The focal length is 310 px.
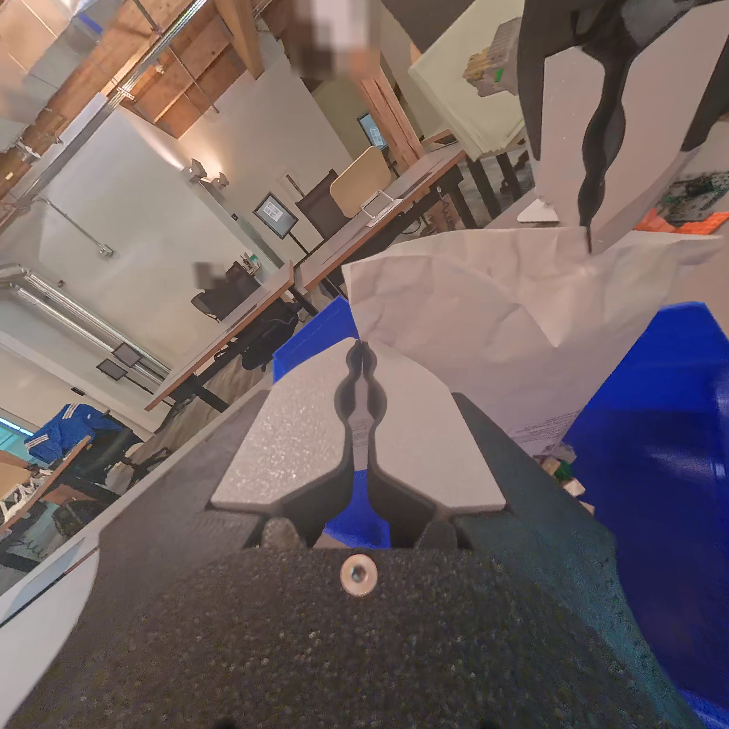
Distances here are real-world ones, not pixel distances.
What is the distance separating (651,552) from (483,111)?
579 mm

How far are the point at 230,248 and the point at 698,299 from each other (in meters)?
4.791

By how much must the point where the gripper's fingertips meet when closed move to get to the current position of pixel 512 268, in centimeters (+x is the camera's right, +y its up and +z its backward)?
(7.2, 3.6, -0.2)

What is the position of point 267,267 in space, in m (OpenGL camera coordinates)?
(-1.505, 1.499, -4.745)

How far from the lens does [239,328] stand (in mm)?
1761

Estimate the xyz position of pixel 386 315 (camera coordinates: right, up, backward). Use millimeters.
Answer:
(9, 20, -127)

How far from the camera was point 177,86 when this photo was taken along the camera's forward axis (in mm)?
4711

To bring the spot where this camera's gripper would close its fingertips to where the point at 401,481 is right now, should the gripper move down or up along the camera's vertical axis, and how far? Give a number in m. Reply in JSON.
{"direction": "down", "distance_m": 0.035}

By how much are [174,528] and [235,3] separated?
218.46 inches

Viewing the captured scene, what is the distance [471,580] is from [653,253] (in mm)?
197

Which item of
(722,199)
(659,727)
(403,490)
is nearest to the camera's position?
(659,727)

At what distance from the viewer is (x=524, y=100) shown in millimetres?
151

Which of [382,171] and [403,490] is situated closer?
[403,490]

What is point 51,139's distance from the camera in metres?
2.761

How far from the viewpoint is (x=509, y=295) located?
0.130 m

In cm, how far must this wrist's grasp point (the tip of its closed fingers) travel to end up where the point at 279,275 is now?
216.1

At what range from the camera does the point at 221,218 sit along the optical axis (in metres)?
4.231

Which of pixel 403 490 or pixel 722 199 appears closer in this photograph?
pixel 403 490

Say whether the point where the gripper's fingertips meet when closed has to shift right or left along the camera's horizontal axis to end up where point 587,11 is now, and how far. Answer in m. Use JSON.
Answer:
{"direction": "right", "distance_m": 0.089}

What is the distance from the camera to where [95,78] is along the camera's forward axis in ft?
10.831

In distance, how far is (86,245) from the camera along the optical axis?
390.9 centimetres

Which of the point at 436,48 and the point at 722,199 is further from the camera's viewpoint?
the point at 436,48

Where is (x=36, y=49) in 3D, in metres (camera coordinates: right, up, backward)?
(-2.156, 2.071, -2.009)

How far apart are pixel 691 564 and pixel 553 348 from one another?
0.183 metres

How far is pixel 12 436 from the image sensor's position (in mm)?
4079

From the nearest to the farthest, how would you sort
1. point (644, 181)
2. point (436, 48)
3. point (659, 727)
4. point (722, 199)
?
point (659, 727) → point (644, 181) → point (722, 199) → point (436, 48)

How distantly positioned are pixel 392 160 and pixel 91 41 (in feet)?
8.975
